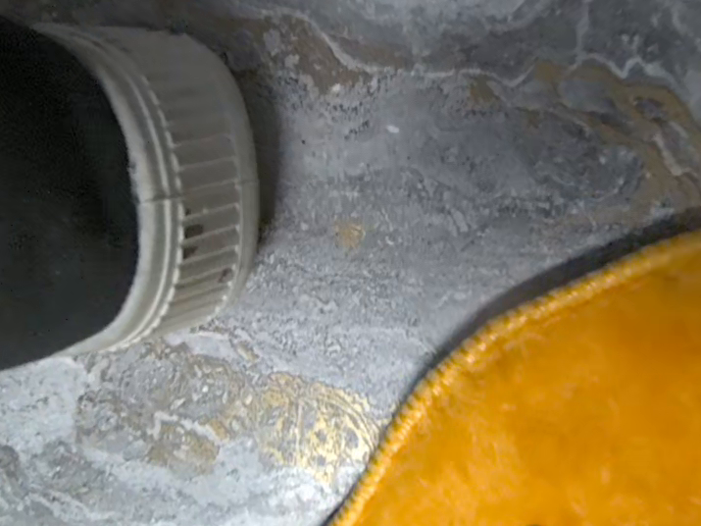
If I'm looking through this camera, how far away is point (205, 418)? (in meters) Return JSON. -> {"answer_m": 0.198}
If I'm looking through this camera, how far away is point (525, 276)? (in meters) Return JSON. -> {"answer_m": 0.158}
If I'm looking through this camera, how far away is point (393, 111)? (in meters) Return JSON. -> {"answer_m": 0.160}
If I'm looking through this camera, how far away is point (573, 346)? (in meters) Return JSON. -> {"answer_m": 0.150}
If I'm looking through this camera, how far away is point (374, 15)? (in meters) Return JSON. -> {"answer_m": 0.156}
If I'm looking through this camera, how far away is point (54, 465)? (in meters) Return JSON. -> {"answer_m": 0.222}
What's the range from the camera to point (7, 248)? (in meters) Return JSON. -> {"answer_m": 0.120}
